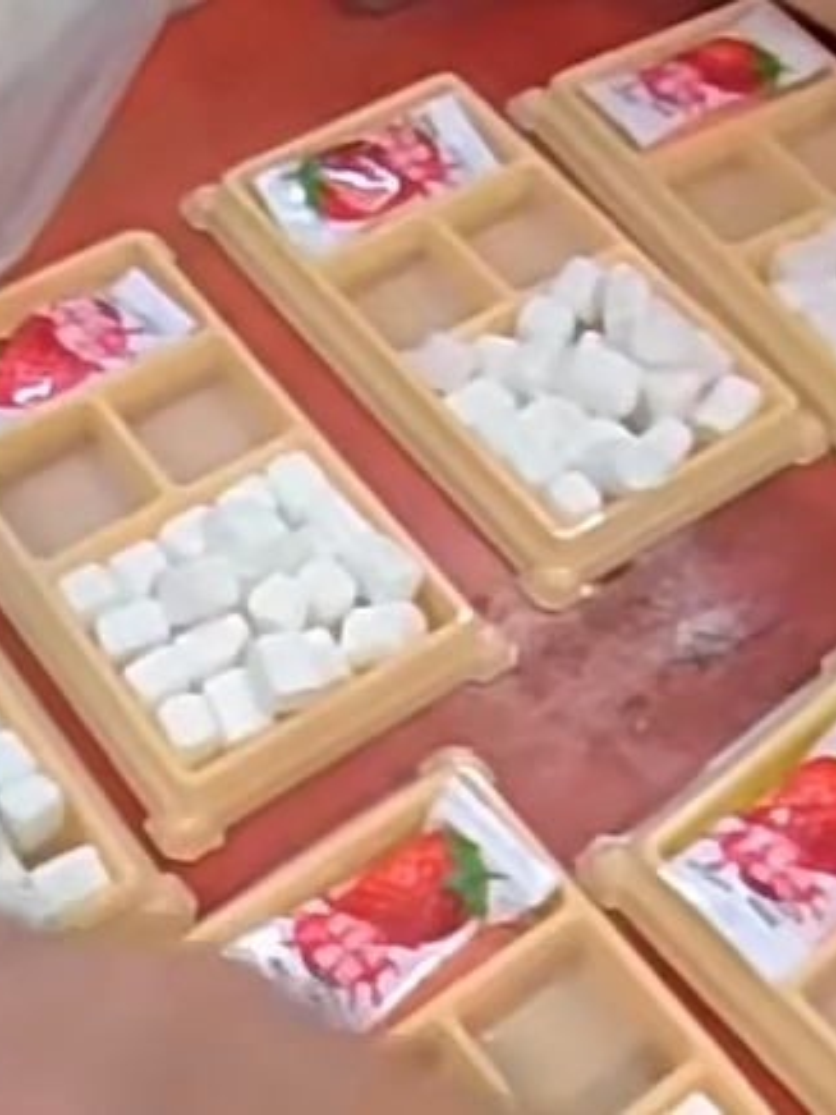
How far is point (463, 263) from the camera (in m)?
0.395
